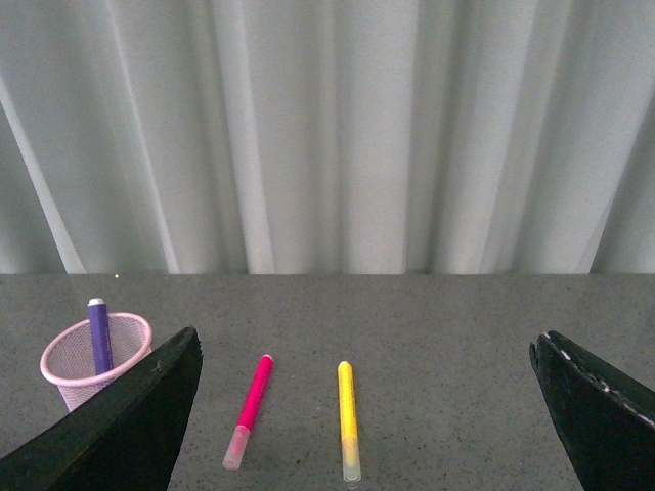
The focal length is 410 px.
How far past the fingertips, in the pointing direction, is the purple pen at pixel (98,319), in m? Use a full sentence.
The gripper's remaining advance to be level with the purple pen at pixel (98,319) is 0.214 metres.
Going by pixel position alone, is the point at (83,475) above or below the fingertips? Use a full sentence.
The point at (83,475) appears below the fingertips in the shot.
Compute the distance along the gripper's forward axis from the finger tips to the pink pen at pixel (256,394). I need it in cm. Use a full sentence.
The gripper's remaining advance to be level with the pink pen at pixel (256,394) is 21.5 centimetres.
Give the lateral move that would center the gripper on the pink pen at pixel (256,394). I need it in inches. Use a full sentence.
The lateral move that lines the hand up with the pink pen at pixel (256,394) is 3.3 inches to the left.
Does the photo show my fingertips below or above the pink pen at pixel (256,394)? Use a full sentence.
The fingertips appear above the pink pen at pixel (256,394) in the photo.
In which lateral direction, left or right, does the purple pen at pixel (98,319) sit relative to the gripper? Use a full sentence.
Relative to the end effector, the purple pen at pixel (98,319) falls on the left.
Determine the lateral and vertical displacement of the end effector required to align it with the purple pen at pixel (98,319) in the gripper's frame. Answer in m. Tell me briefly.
Shift 0.220 metres to the left and 0.172 metres down.
